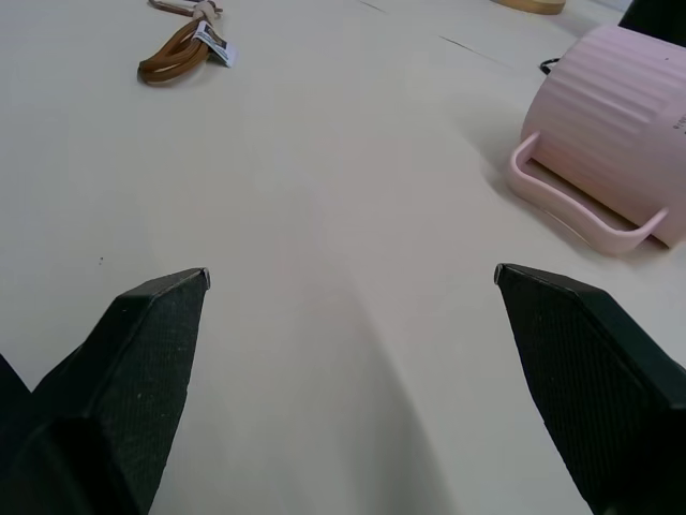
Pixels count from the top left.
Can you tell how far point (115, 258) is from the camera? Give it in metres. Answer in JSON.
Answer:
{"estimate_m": 0.16}
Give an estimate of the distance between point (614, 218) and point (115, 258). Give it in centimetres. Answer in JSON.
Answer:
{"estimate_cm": 25}
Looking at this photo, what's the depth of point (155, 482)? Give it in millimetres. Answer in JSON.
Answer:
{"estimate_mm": 69}
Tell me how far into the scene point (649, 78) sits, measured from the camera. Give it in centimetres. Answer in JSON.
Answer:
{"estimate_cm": 20}
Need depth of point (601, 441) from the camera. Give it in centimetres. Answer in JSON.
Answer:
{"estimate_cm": 6}
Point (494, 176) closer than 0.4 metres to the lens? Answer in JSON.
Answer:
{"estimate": true}
